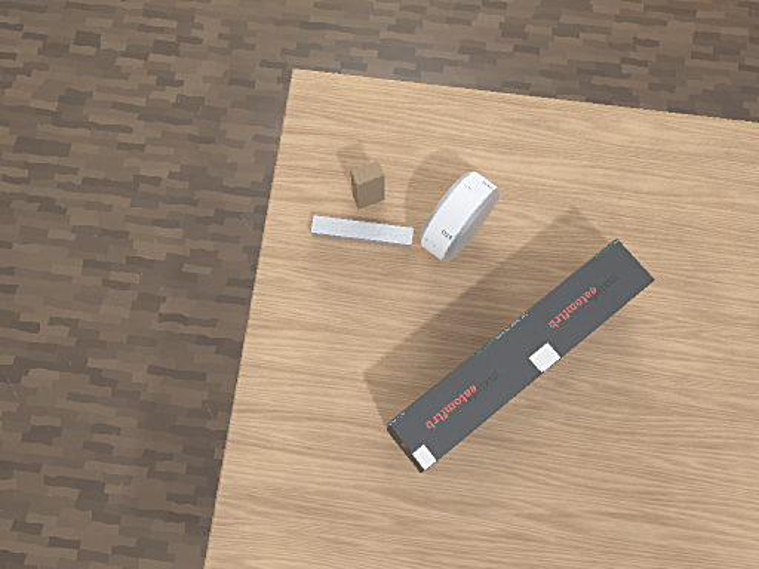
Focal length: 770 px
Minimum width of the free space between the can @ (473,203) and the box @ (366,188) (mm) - 58 millimeters
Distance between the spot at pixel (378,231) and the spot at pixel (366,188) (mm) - 46 millimeters
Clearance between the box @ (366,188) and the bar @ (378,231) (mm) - 17 millimeters
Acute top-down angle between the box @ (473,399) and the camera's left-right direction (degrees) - 39°
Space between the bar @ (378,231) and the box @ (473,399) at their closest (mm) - 122 millimeters
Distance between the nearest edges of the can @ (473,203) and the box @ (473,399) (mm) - 84 millimeters
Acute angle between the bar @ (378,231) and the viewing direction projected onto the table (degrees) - 83°
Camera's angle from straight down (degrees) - 15°
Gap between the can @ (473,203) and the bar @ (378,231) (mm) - 11 millimeters
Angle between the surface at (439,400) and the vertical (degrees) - 90°
